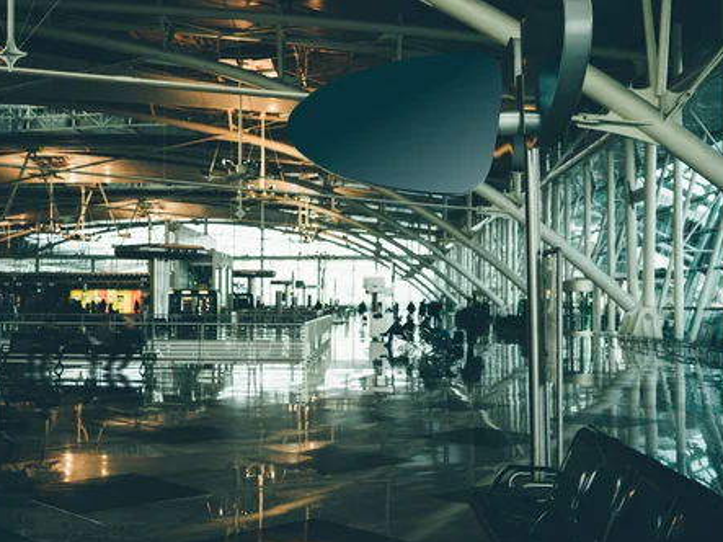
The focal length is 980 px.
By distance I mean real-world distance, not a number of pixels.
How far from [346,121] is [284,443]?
27.0 feet

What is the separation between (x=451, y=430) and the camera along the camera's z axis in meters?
12.7

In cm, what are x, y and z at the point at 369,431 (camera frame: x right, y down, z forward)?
(10, 203, 1245)

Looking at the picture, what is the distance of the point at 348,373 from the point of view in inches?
895

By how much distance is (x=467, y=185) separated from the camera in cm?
360

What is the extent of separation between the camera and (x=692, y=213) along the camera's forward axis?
39.9 meters

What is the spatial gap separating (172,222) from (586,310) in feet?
116

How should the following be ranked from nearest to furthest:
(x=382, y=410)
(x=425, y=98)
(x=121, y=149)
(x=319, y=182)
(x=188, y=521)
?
1. (x=425, y=98)
2. (x=188, y=521)
3. (x=382, y=410)
4. (x=121, y=149)
5. (x=319, y=182)

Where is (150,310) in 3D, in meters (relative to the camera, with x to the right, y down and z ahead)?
(-8.83, 1.68, 40.82)

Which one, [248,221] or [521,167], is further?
[248,221]

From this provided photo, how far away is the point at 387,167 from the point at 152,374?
747 inches

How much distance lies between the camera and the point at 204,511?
769 cm

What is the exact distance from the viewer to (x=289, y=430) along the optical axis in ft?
40.8

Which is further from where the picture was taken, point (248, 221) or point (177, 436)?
point (248, 221)

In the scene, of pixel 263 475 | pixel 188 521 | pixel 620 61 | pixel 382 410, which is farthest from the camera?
pixel 620 61

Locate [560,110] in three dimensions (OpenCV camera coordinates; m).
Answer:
(0.89, -0.72, 4.42)

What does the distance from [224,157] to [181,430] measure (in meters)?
40.1

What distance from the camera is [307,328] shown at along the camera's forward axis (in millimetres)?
27274

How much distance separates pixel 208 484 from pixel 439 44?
23031 millimetres

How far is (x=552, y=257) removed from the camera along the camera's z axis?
7.19 meters

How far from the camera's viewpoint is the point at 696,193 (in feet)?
128

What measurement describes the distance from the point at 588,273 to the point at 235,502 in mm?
24596

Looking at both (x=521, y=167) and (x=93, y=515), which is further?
(x=93, y=515)
